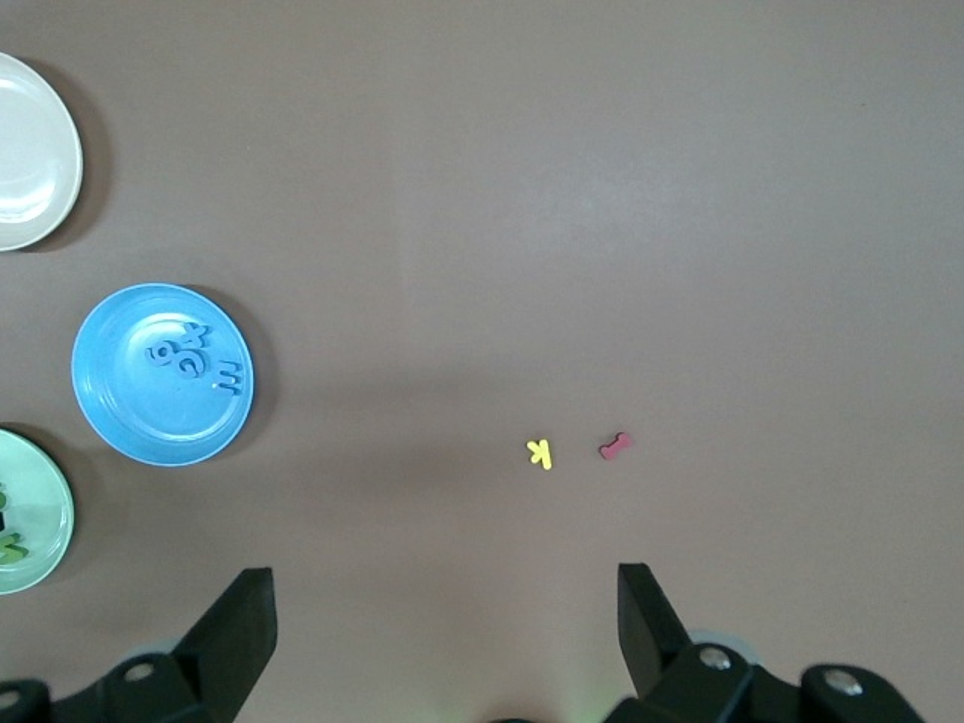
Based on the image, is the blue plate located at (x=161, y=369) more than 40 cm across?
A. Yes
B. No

B

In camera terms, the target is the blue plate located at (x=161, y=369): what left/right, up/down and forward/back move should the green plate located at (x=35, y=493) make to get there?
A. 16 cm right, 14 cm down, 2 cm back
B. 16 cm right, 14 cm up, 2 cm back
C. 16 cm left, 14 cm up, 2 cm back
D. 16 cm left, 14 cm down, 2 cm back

B

